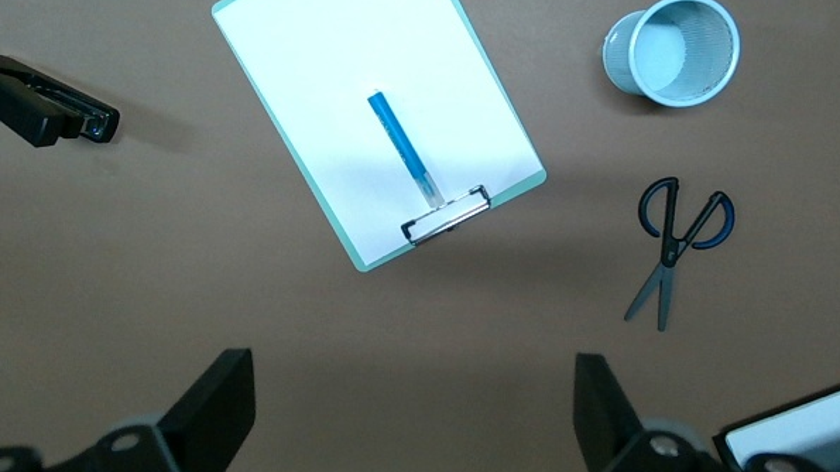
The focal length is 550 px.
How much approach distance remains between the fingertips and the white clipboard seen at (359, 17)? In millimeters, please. 395 mm.
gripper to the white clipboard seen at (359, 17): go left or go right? Left.
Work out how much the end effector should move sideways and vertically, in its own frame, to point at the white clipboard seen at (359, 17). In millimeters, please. 80 mm left; 163 mm up.
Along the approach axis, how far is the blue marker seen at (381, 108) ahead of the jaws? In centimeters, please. 38.6 cm.
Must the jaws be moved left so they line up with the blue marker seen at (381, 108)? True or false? True.
